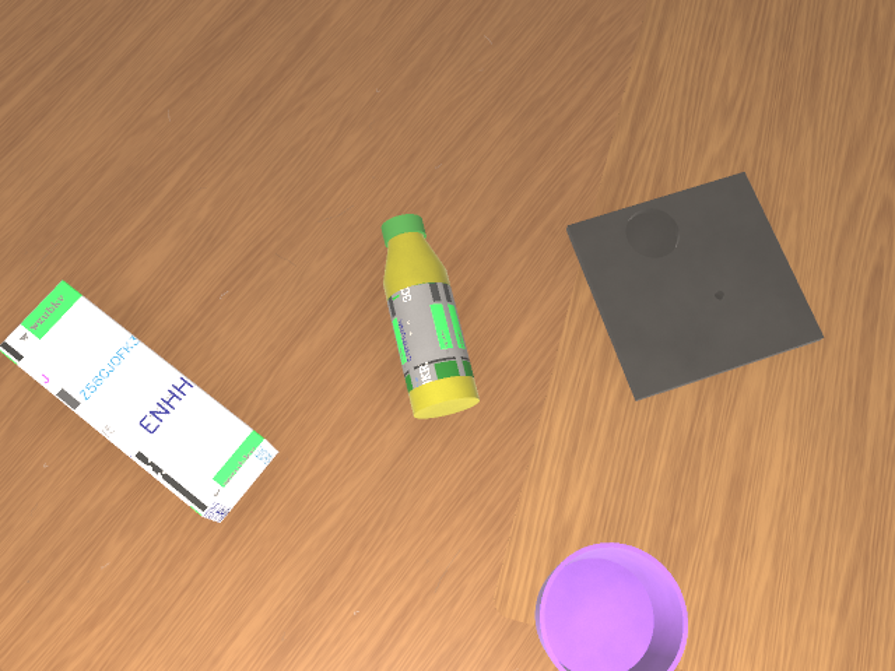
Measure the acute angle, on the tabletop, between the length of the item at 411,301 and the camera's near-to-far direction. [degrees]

Approximately 17 degrees.

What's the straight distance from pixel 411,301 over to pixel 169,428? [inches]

Approximately 7 inches.

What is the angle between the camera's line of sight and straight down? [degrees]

Approximately 17 degrees.

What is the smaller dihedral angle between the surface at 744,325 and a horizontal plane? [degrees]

Approximately 0 degrees.

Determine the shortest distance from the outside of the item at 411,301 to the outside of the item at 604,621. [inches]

Approximately 5 inches.

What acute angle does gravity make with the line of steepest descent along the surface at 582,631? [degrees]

Approximately 90 degrees.

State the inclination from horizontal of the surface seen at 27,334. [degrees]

Approximately 0 degrees.

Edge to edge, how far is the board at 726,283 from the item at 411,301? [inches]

Approximately 4 inches.

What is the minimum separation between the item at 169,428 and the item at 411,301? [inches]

Approximately 4 inches.

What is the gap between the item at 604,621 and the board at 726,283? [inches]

Approximately 4 inches.

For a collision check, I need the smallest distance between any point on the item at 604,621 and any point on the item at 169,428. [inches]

Approximately 8 inches.

